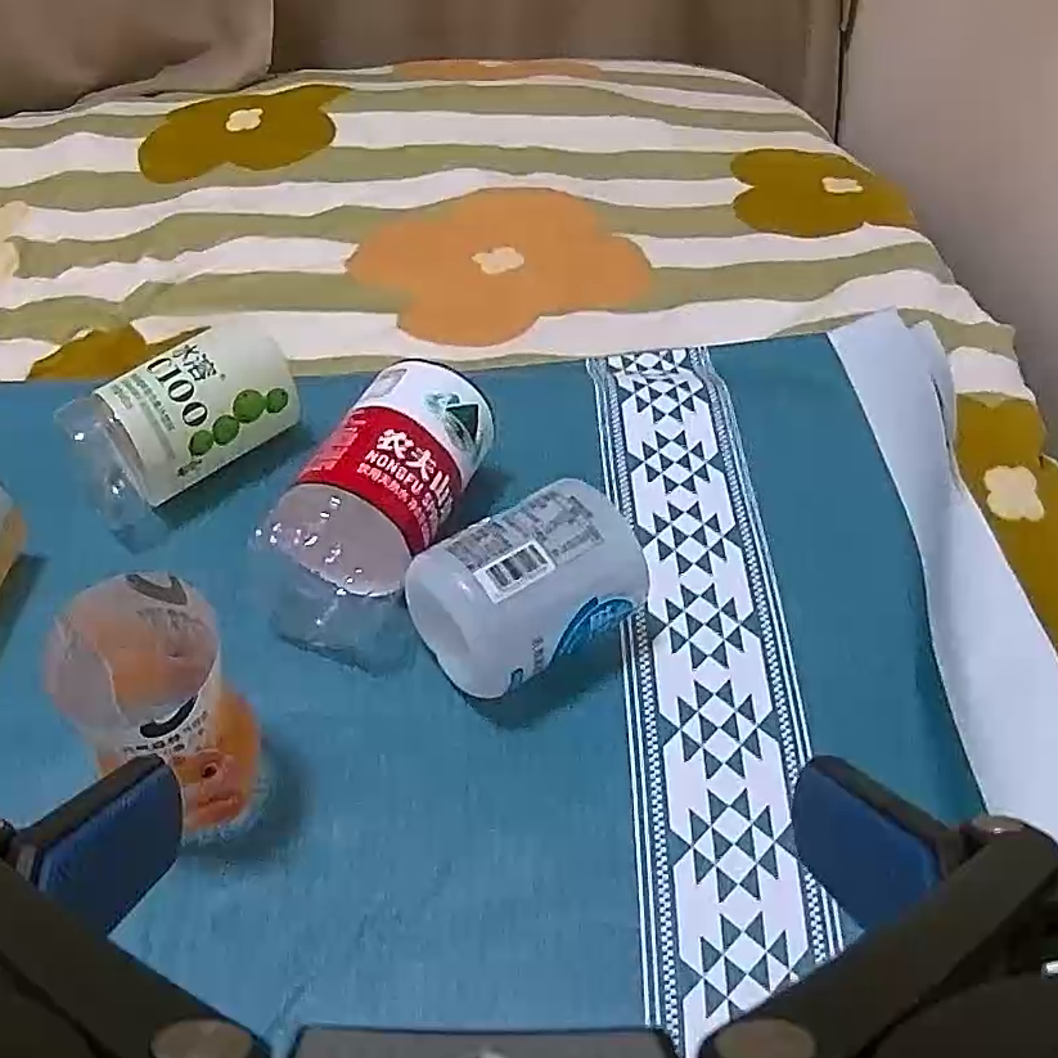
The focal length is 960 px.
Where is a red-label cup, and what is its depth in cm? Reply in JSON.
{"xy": [377, 509], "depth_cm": 35.7}
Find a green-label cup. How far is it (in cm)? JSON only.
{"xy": [184, 426], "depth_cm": 40.6}
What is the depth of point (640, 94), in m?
1.173
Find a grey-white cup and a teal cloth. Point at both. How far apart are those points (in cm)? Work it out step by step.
Grey-white cup: pixel (531, 586), depth ~ 33.0 cm
Teal cloth: pixel (415, 779), depth ~ 34.0 cm
Offset across the image ~ 8.2 cm
Depth offset = 34.0 - 33.0 = 1.0 cm
Straight-line distance = sqrt(offset across the image**2 + depth offset**2) = sqrt(8.2**2 + 1.0**2) = 8.3 cm
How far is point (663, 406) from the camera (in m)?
0.475
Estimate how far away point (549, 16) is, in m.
1.347
